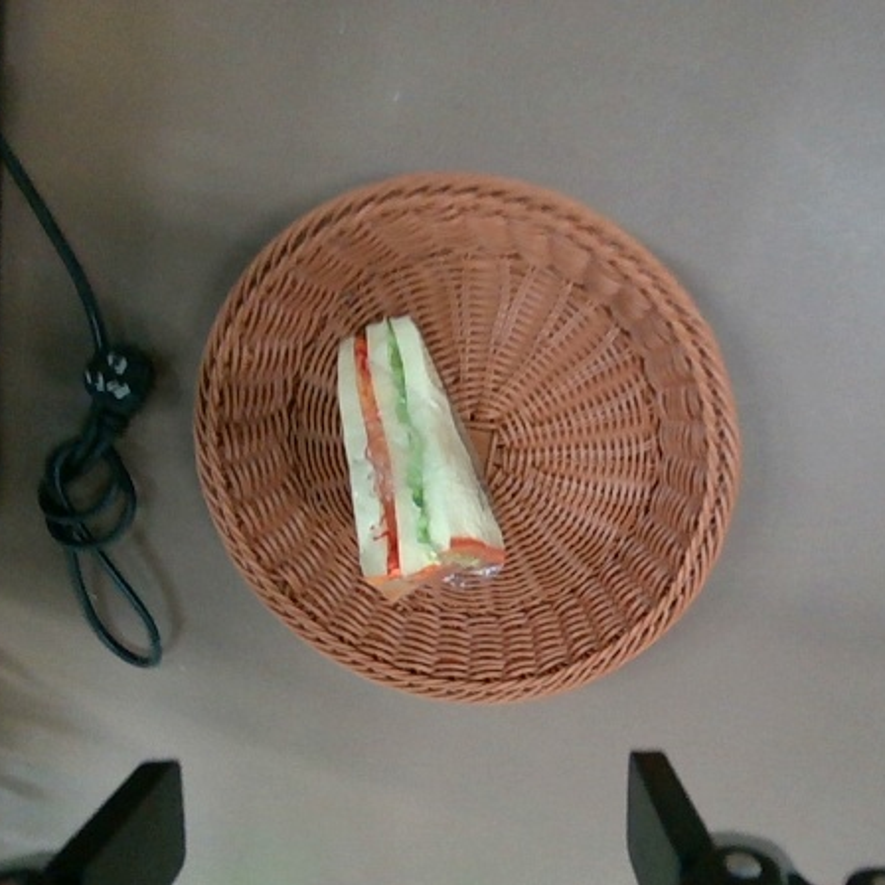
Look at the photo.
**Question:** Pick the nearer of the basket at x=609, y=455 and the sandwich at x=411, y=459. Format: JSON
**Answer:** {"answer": "sandwich"}

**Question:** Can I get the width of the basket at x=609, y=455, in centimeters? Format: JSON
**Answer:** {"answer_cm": 28.9}

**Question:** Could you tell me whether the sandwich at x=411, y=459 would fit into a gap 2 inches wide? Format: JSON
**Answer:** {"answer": false}

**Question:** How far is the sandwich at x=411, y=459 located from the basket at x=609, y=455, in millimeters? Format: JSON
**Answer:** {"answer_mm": 120}

